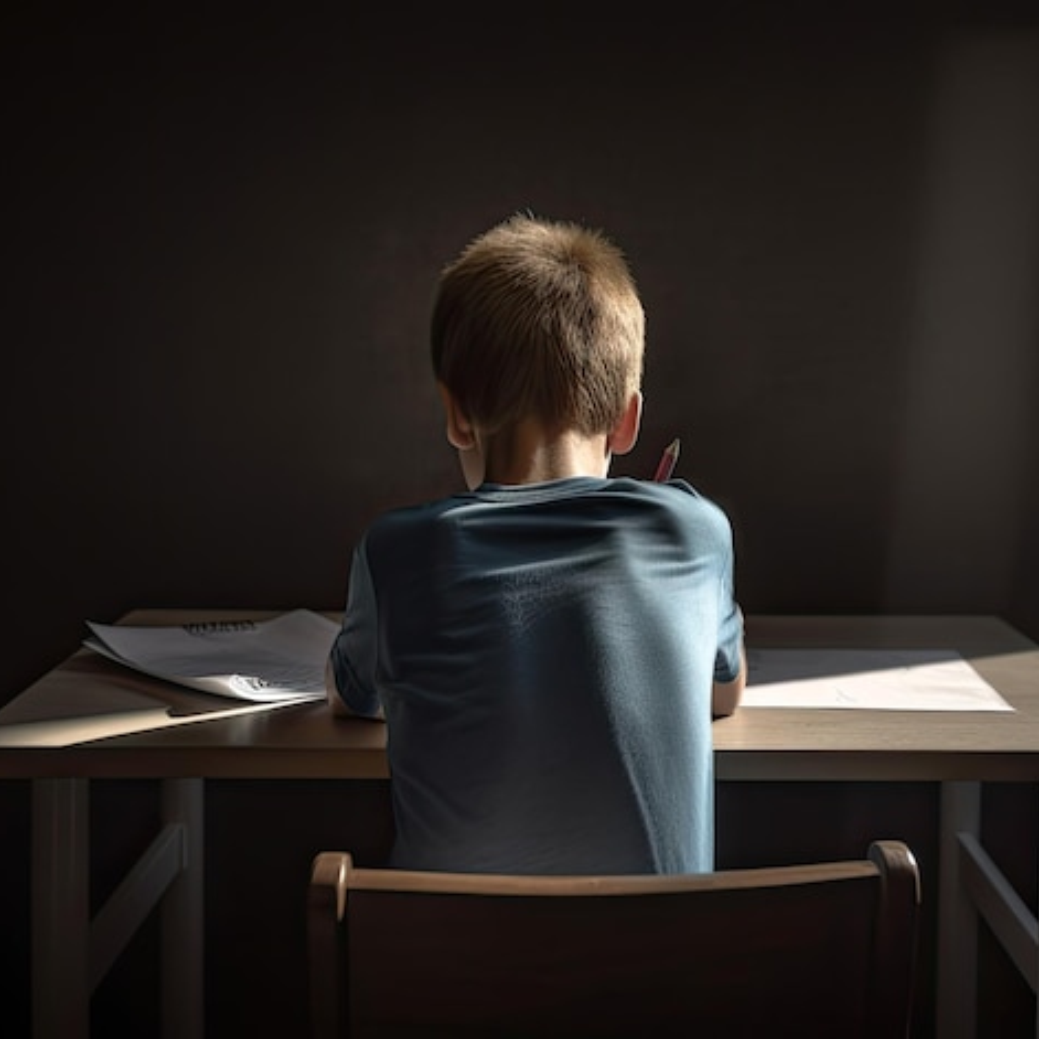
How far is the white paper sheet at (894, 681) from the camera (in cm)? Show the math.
Edges: (742, 699), (1005, 699)
Physical span ~ 26.4 cm
Span in the image = 1005 - 742 = 263 px
Focal length ~ 1610 px
Depth = focal length * physical span / span in the image = 1610 * 26.4 / 263 = 161.6 cm
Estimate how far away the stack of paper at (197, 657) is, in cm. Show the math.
Edges: (86, 644), (339, 630)
Physical span ~ 26.3 cm
Span in the image = sqrt((339 - 86)**2 + (644 - 630)**2) = 253 px
Depth = focal length * physical span / span in the image = 1610 * 26.3 / 253 = 167.4 cm
